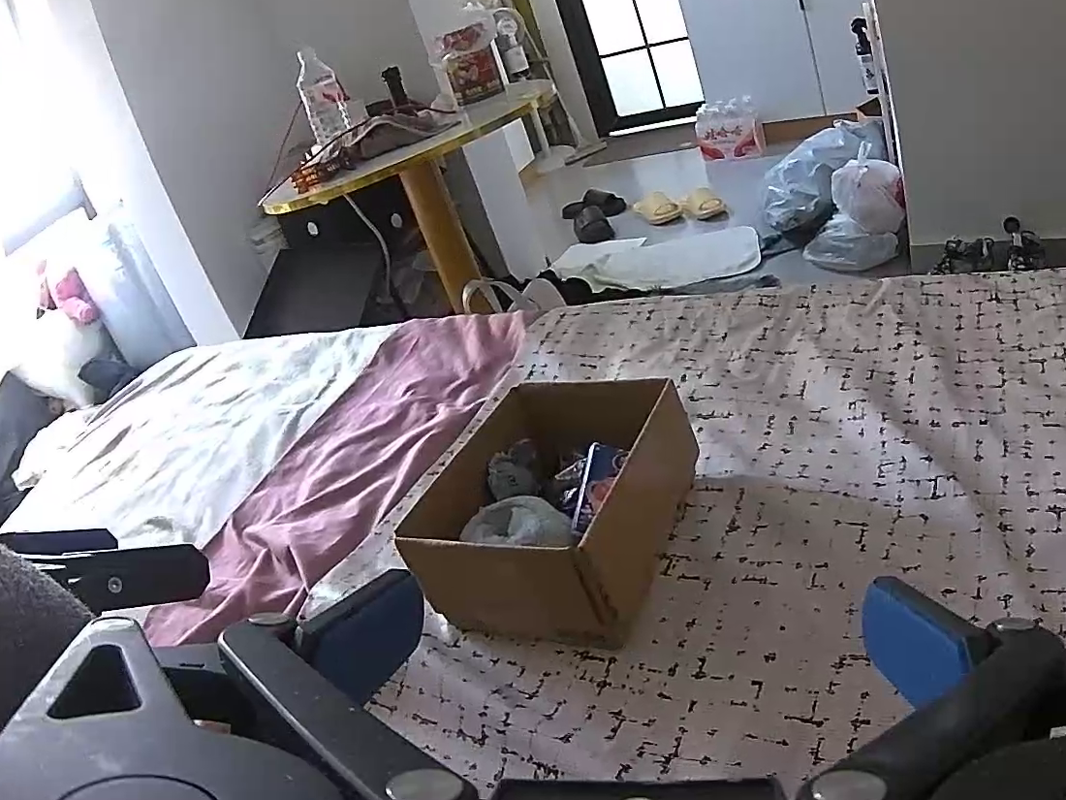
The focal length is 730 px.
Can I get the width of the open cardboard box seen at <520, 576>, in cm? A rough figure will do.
18
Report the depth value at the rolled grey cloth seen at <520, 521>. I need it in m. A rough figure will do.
0.52
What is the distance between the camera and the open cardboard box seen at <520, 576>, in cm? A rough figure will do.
45
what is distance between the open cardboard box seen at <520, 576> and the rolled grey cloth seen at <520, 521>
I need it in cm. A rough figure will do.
7
